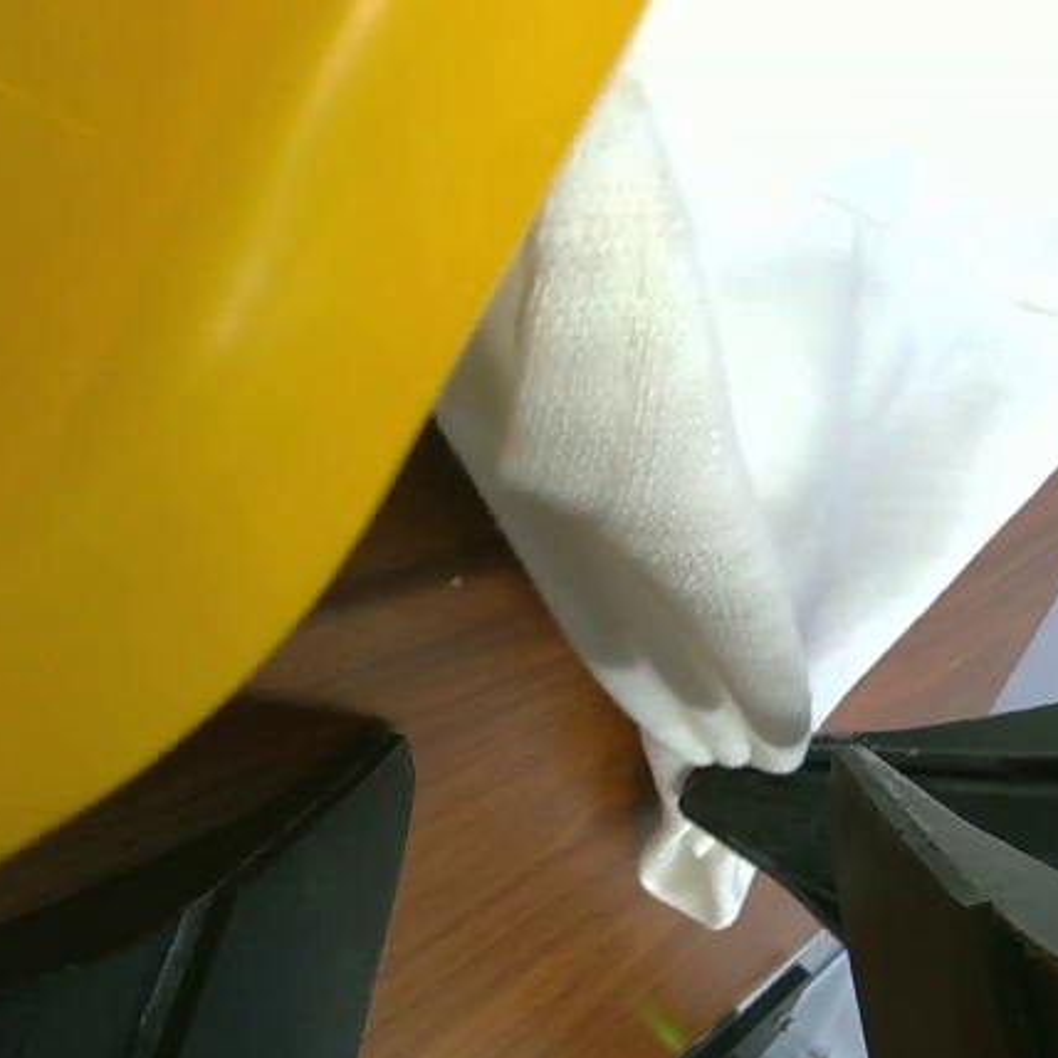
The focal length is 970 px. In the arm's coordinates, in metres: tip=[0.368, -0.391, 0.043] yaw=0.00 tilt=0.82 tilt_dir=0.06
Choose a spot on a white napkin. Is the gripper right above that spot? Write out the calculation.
White napkin: pixel (854, 260)
Where the gripper would land: (502, 669)
Offset right in the image ≈ 0.081 m
Offset up in the image ≈ 0.045 m
Image right, in the arm's axes = (cos(yaw), sin(yaw)) = (cos(0.00), sin(0.00)) = (1.000, 0.000)
Image up, in the arm's axes = (-sin(yaw), cos(yaw)) = (0.000, 1.000)
Move = offset right × image right + offset up × image up = 0.081 × (1.000, 0.000) + 0.045 × (0.000, 1.000) = (0.081, 0.045) m
Goal = tip + move = (0.368, -0.391) + (0.081, 0.045) = (0.449, -0.346) m
Length of the move = √(0.081² + 0.045²) = 0.093 m
Lined up (within 0.02 m)? 0.093 ≥ 0.02, so no
